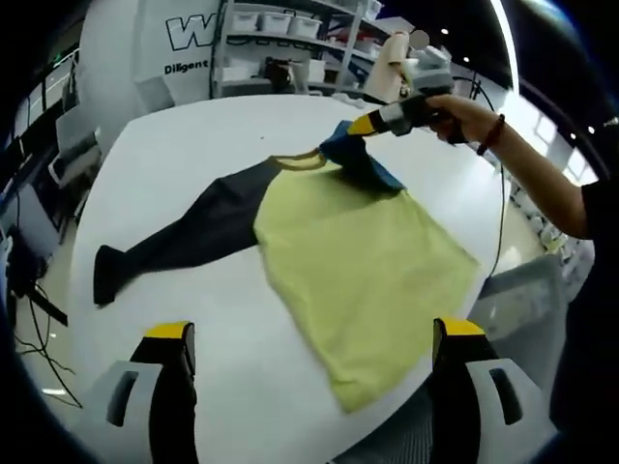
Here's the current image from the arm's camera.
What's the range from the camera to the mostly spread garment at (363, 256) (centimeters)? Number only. 27.9
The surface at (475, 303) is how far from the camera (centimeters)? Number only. 25.8
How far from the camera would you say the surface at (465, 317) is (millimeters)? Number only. 237
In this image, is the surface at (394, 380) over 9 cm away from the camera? yep
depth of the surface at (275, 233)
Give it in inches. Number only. 10.8
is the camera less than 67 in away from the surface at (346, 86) nope
